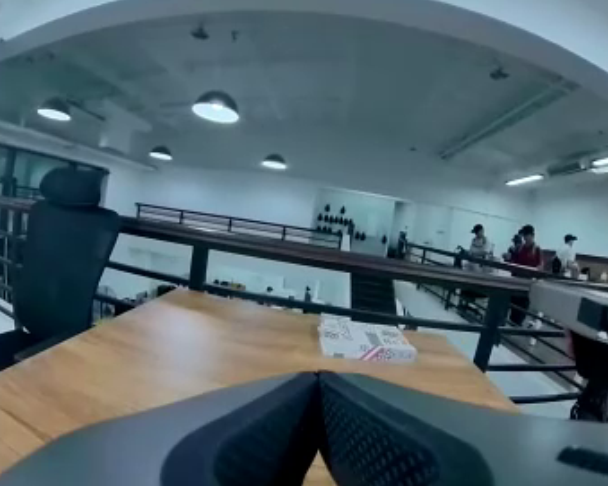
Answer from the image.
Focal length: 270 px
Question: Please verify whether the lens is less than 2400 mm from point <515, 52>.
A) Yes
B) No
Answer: A) Yes

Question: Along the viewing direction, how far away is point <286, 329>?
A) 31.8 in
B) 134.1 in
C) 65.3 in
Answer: A) 31.8 in

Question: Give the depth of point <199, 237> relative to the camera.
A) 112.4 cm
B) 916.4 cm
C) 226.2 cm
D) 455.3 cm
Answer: A) 112.4 cm

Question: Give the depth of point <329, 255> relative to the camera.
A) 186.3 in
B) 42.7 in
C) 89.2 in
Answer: B) 42.7 in

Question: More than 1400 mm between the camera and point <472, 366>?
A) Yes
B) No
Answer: B) No

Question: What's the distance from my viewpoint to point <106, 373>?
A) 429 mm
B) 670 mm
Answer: A) 429 mm

